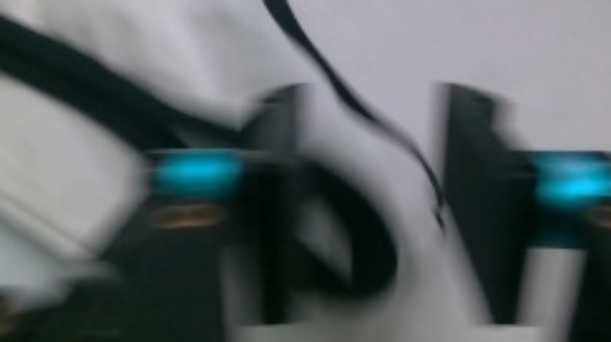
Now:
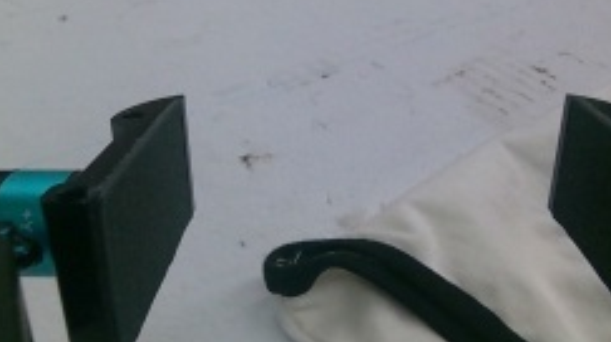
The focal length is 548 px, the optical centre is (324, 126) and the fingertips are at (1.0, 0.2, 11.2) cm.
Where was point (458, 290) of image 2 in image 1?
[22, 28]
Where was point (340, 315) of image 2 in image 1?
out of view
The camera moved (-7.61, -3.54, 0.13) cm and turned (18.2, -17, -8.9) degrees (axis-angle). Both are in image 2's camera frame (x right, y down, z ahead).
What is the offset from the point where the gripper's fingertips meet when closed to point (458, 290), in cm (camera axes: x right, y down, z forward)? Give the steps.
Match in image 1: (22, 28)
Lens distortion: small
With the camera's turn undone = (22, 28) rotated by (-18.2, 17, 8.9) degrees = (215, 177)
Shift in x = 215 - 458 = -243 px
Pixels from centre = 215 - 324 = -109 px
Depth = (focal length * move right - pixels from centre * move ahead) / shift = (548 * (-7.61) - (-109) * 0.13) / (-243) = (-4170.28 - (-14.17)) / (-243) = -4156.11 / (-243) = 17.1 cm
Right of the camera = (x - centre x) * depth / focal length = (458 - 324) * 17.1 / 548 = 4.2 cm
Down from the camera = (y - centre y) * depth / focal length = (290 - 126) * 17.1 / 548 = 5.1 cm
From the fingertips = (right, down, depth) - fingertips = (4.2, 5.1, 17.1) - (1.0, 0.2, 11.2) = (3.2, 4.9, 5.9) cm
If I closed now, would that point be between the fingertips? no
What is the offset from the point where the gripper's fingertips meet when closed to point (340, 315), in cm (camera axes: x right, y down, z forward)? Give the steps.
Match in image 1: out of view, so can't triangulate
Estimated depth: about 17.1 cm
Right of the camera = (x - centre x) * depth / focal length = (340 - 324) * 17.1 / 548 = 0.5 cm
Down from the camera = (y - centre y) * depth / focal length = (315 - 126) * 17.1 / 548 = 5.9 cm
From the fingertips = (right, down, depth) - fingertips = (0.5, 5.9, 17.1) - (1.0, 0.2, 11.2) = (-0.5, 5.7, 5.9) cm
If I closed now, would that point be between the fingertips? no
